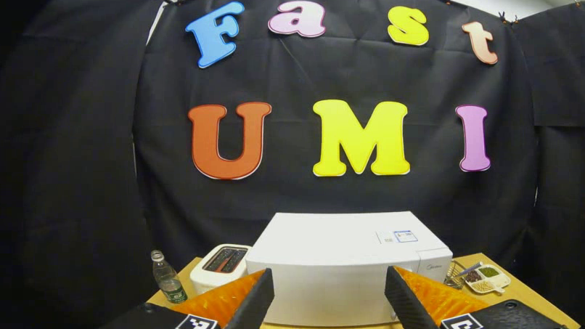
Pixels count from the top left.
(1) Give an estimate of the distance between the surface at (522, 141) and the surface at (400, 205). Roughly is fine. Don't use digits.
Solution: Six hundred forty-six millimetres.
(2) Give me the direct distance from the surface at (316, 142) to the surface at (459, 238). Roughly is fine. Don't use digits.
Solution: Six hundred ninety-four millimetres.
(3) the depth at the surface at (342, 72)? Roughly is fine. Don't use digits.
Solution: Seven hundred twenty-six millimetres.
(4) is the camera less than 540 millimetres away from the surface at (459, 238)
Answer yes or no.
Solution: No.
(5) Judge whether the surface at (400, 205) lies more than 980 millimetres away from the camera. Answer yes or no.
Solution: No.
